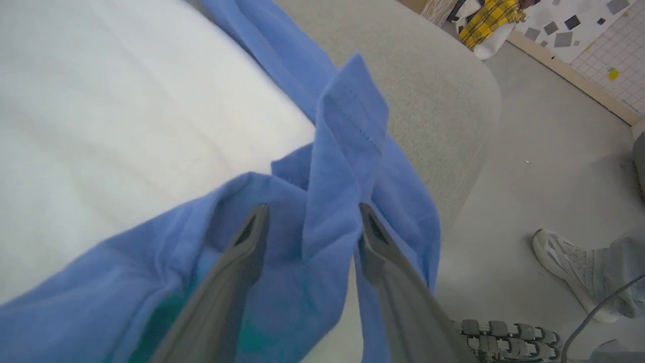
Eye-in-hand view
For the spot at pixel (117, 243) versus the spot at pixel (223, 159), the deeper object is the spot at pixel (223, 159).
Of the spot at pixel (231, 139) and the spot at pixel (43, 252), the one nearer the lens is the spot at pixel (43, 252).
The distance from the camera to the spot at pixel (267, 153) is 14.5 cm.
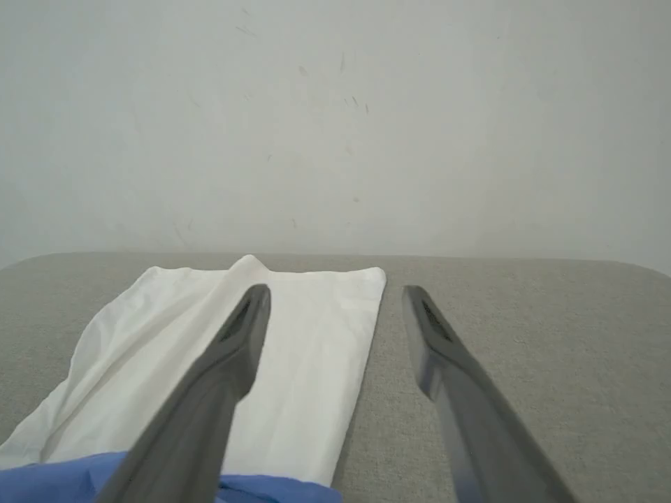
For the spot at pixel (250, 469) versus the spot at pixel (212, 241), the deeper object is the spot at pixel (212, 241).
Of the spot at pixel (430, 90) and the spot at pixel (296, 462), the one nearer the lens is the spot at pixel (296, 462).
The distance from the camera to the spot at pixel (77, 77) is 60.0 cm.
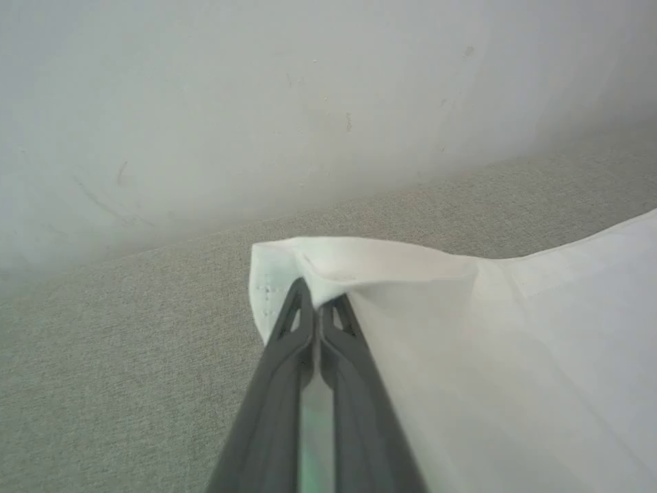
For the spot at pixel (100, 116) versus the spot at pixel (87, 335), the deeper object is the spot at pixel (100, 116).
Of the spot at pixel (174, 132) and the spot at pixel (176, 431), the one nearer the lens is the spot at pixel (176, 431).
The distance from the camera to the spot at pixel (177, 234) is 40.4 cm.
